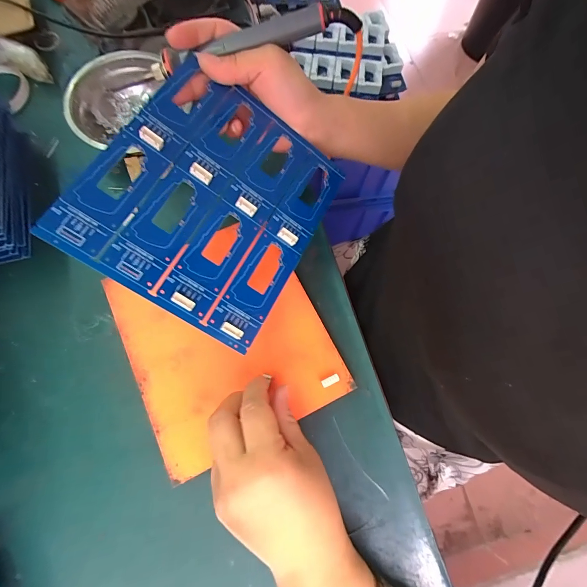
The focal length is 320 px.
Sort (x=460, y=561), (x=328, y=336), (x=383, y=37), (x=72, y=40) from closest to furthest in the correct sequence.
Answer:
(x=328, y=336) < (x=72, y=40) < (x=383, y=37) < (x=460, y=561)

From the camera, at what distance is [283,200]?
0.894 feet

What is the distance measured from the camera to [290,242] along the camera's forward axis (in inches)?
10.43

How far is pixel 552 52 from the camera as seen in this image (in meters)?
0.156

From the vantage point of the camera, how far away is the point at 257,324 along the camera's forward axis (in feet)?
0.822

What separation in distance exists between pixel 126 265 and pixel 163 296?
0.032 metres

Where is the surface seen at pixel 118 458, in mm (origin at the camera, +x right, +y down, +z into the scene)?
(-149, 140, 276)

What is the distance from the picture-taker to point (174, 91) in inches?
9.77

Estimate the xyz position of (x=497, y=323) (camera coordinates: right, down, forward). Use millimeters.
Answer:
(97, 14, 154)

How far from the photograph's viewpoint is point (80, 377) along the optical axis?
29.4 cm

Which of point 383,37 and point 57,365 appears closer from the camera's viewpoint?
point 57,365

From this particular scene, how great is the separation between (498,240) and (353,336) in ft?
0.543

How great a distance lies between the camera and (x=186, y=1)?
0.425 meters

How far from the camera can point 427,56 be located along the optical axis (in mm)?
1717

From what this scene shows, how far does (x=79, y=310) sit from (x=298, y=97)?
0.904 ft

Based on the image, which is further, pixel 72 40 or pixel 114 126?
pixel 72 40

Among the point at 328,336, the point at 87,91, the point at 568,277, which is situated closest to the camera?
the point at 568,277

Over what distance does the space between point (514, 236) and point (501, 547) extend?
47.83 inches

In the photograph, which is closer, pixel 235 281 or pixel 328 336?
pixel 235 281

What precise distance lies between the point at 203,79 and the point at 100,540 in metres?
0.373

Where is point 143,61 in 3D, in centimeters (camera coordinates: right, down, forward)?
(-16.8, -26.0, 36.3)

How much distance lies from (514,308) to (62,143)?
17.94 inches

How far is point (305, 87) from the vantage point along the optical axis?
268 mm
